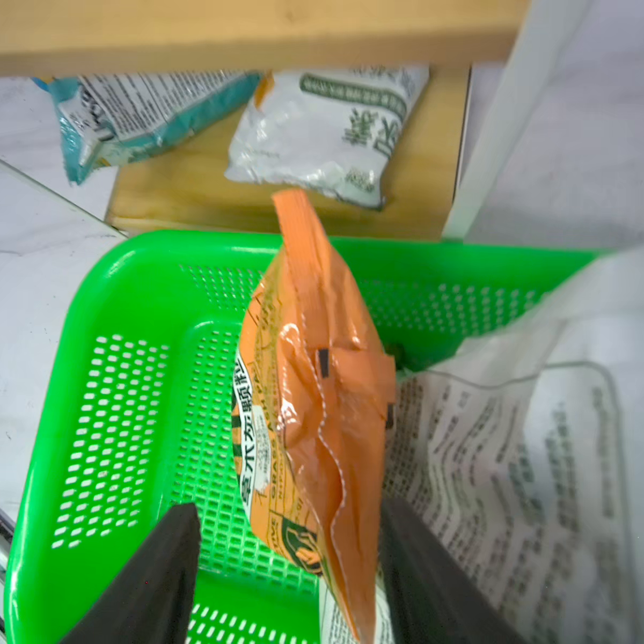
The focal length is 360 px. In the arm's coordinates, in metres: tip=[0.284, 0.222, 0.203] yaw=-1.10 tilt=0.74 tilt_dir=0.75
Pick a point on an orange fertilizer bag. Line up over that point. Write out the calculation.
Orange fertilizer bag: at (314, 372)
Spot straight below the gripper: (306, 497)
Error right in the image ≈ 0.004 m
Error up in the image ≈ 0.038 m
Image right, in the arm's axes = (cos(yaw), sin(yaw)) = (cos(-1.10), sin(-1.10)) = (0.454, -0.891)
Image up, in the arm's axes = (-sin(yaw), cos(yaw)) = (0.891, 0.454)
Move = error right × image right + error up × image up = 0.004 × (0.454, -0.891) + 0.038 × (0.891, 0.454) = (0.036, 0.014) m
Target = tip + move = (0.284, 0.222) + (0.036, 0.014) = (0.320, 0.236) m
Distance to move = √(0.036² + 0.014²) = 0.039 m
Lined up before the move (within 0.02 m)? 0.039 ≥ 0.02, so no
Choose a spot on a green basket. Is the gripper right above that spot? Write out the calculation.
Green basket: at (132, 450)
Spot straight below the gripper: (306, 497)
Error right in the image ≈ -0.163 m
Error up in the image ≈ -0.002 m
Image right, in the arm's axes = (cos(yaw), sin(yaw)) = (cos(-1.10), sin(-1.10)) = (0.454, -0.891)
Image up, in the arm's axes = (-sin(yaw), cos(yaw)) = (0.891, 0.454)
Move = error right × image right + error up × image up = -0.163 × (0.454, -0.891) + (-0.002) × (0.891, 0.454) = (-0.076, 0.144) m
Target = tip + move = (0.284, 0.222) + (-0.076, 0.144) = (0.208, 0.366) m
Distance to move = √((-0.076)² + 0.144²) = 0.163 m
Lined up (within 0.02 m)? 0.163 ≥ 0.02, so no
